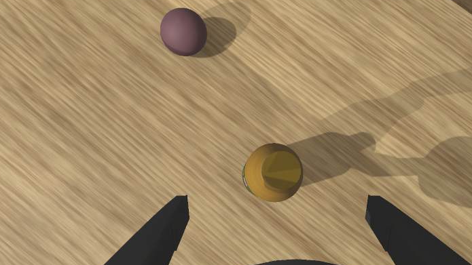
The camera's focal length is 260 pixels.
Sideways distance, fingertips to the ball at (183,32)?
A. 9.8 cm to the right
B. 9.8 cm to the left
B

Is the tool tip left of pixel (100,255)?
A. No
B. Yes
A

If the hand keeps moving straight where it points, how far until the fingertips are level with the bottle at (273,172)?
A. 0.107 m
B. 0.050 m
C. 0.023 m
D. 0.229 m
B

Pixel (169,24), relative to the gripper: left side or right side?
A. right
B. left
B

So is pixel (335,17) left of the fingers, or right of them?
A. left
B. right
B

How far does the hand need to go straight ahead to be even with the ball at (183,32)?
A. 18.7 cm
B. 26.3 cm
A

